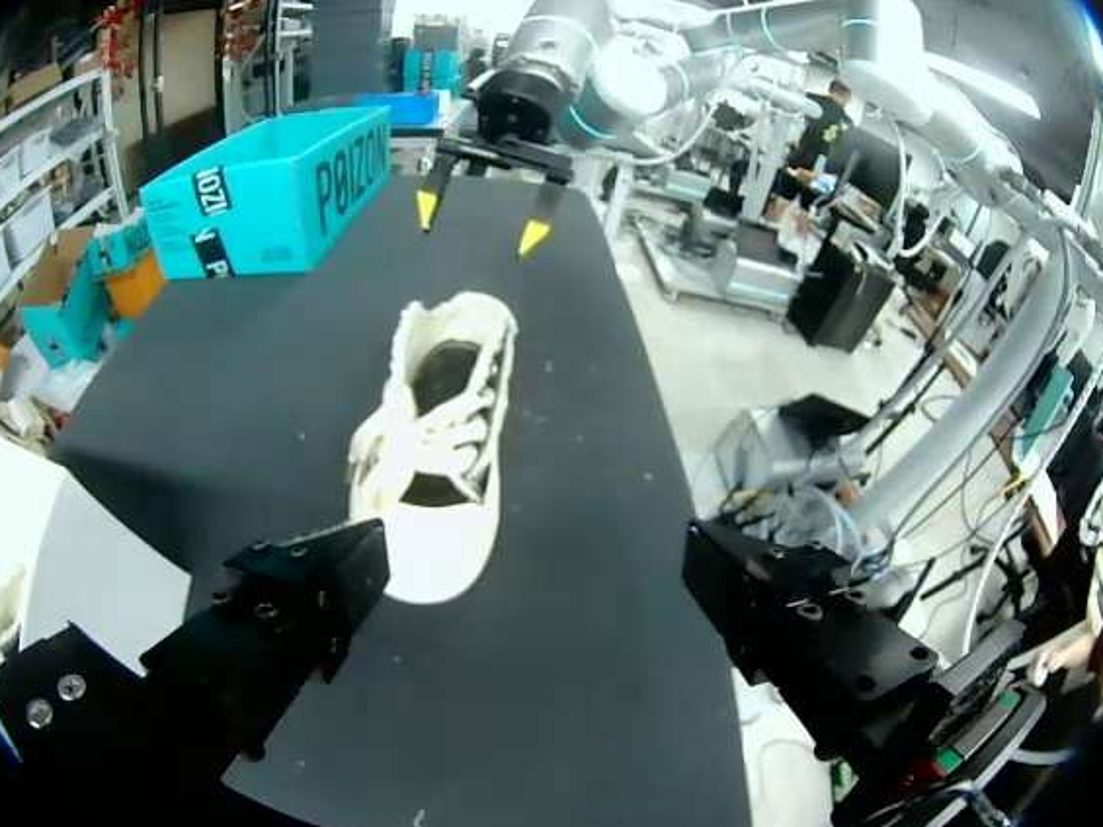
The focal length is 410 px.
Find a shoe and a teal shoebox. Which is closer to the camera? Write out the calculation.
Shoe: at (436, 432), depth: about 23.4 cm
Teal shoebox: at (270, 188), depth: about 36.6 cm
Comparison: 23.4 < 36.6
Closer: shoe
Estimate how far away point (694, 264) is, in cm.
221.9
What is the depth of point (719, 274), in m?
2.027
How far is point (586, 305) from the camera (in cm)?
49.1
